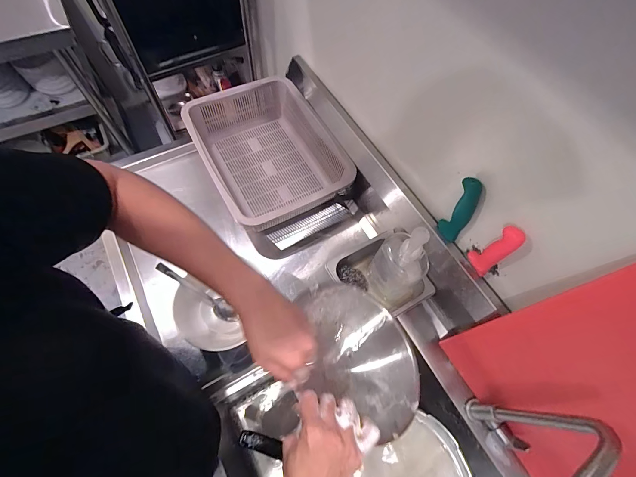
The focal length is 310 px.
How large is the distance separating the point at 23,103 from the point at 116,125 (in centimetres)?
30.9

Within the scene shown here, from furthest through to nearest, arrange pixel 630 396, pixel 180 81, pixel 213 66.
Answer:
pixel 180 81 > pixel 213 66 > pixel 630 396

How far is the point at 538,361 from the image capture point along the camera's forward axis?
44.6 centimetres

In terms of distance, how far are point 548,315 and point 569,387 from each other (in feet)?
0.343

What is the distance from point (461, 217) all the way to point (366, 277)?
0.231 meters

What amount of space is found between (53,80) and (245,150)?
990mm

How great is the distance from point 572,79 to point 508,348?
22.54 inches

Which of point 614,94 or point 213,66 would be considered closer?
point 614,94

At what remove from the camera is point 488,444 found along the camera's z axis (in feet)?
1.813

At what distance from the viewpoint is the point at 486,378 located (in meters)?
0.541

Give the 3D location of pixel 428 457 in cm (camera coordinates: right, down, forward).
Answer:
(20.9, 41.5, 58.2)

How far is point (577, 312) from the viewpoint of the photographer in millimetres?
382

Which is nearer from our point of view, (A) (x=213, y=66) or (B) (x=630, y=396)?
(B) (x=630, y=396)

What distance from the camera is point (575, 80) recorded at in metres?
0.636

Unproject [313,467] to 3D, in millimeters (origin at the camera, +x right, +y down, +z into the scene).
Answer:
(-5, 229, 308)

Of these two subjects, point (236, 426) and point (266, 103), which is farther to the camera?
point (266, 103)

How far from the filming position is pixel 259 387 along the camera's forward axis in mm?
755

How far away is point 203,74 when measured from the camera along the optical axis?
50.64 inches

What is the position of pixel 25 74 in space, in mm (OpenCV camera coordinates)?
(-1084, -606, 1139)

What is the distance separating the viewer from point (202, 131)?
0.777 metres

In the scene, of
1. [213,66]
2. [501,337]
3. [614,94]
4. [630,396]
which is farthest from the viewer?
[213,66]

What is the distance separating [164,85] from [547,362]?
4.975 ft

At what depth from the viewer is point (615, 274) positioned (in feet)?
1.101
